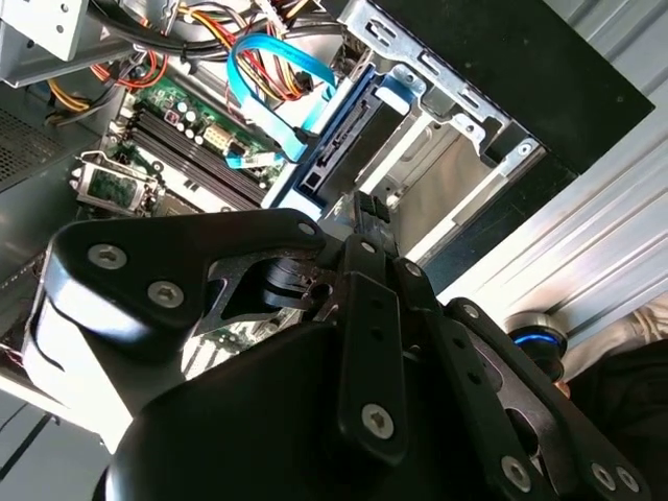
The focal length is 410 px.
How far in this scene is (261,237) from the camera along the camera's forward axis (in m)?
0.106

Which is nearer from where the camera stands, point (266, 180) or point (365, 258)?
point (365, 258)

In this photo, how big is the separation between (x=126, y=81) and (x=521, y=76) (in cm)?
28.3

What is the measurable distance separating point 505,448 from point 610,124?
0.150 meters

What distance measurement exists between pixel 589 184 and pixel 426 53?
26.7cm

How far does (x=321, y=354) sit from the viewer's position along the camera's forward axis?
83 mm

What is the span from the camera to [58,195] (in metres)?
0.374

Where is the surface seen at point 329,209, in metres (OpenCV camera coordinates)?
(-0.002, -0.022, 0.227)

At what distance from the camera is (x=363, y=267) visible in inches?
4.54

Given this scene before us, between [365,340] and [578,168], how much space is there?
145 millimetres

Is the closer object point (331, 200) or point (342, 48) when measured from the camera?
point (331, 200)

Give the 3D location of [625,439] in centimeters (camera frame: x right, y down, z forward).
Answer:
(46.2, 30.2, 64.4)

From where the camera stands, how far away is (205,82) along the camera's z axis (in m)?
0.345

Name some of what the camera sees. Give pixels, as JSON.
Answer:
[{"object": "light-blue flat cable", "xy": [239, 81]}]

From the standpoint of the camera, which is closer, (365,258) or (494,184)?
(365,258)

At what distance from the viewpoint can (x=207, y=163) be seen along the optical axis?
1.209 feet

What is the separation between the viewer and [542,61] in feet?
0.508

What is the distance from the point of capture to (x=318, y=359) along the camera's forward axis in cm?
8.1
